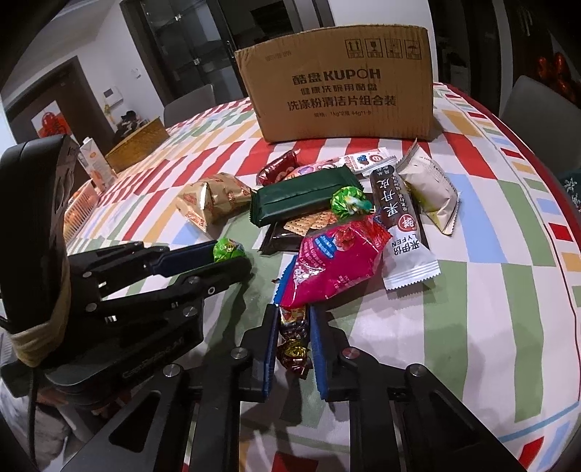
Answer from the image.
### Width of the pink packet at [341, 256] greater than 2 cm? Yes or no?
Yes

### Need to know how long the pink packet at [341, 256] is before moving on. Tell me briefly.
Best guess, 5.6 cm.

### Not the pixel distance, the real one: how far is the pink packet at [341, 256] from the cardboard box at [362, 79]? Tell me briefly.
Straight line: 21.5 cm.

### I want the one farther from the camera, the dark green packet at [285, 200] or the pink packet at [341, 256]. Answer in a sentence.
The dark green packet sits farther back.

